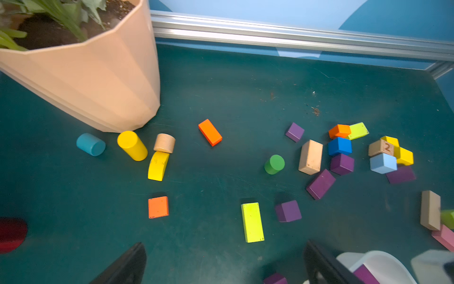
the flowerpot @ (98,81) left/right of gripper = Left.
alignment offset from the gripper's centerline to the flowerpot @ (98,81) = Left: 14.6 cm and up: 7.5 cm.
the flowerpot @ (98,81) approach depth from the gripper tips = 13.8 cm.
